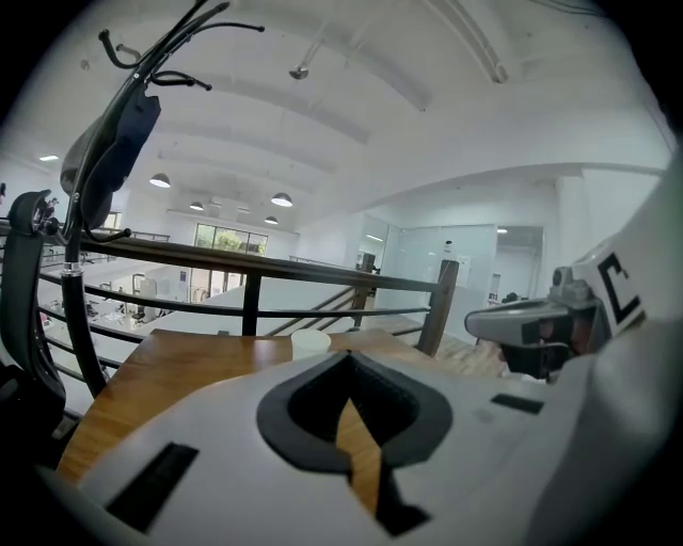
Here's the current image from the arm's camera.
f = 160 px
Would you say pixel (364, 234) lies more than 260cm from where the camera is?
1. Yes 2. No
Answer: 1
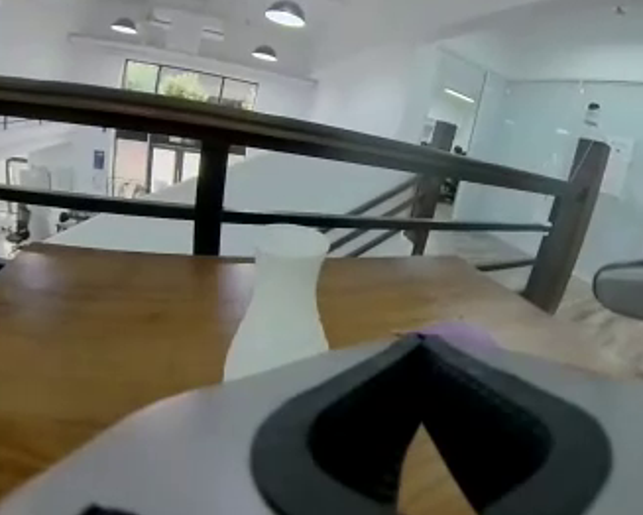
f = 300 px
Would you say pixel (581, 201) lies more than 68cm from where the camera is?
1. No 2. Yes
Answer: 2
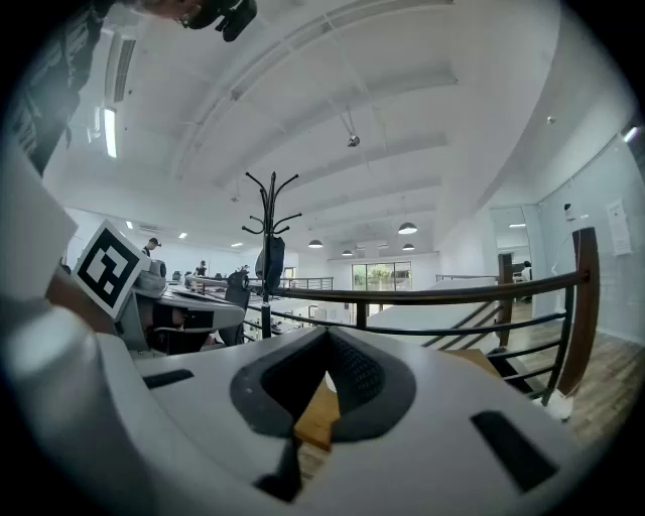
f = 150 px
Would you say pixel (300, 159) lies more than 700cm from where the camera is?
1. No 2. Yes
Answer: 1
